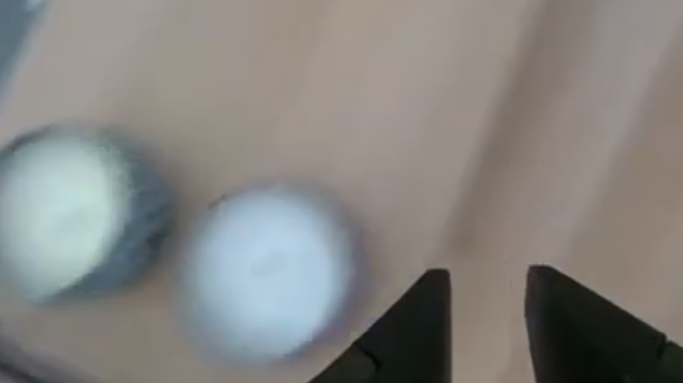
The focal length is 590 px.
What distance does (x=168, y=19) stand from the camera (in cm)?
25.3

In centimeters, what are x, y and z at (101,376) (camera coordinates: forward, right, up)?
(24.0, -9.0, -7.0)

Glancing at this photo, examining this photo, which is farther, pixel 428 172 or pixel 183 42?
pixel 183 42

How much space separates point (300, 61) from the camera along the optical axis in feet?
0.78

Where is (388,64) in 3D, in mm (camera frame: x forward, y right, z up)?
(230, 19, 50)

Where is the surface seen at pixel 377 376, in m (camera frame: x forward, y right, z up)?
(0.067, 0.004, -0.021)

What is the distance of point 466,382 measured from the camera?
1.134ft

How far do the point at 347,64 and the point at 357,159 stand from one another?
38 millimetres

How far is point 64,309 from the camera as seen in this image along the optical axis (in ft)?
0.80

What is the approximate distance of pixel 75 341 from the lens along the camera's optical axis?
0.24 meters

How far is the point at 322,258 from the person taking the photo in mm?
194

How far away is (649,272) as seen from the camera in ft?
1.08

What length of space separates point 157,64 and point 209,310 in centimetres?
10.9

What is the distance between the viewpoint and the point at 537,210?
0.35 meters

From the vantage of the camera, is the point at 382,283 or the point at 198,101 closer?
the point at 382,283

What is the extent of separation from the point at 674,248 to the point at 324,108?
23.4 centimetres

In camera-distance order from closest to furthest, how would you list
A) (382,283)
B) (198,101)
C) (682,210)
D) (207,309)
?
(207,309)
(382,283)
(198,101)
(682,210)

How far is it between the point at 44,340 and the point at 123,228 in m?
0.07

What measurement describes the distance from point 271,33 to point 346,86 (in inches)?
1.52

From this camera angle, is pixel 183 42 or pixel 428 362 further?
pixel 183 42

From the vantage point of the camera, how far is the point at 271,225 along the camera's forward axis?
200mm

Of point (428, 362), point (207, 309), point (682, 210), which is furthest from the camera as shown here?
point (682, 210)

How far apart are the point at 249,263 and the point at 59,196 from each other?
2.80 inches
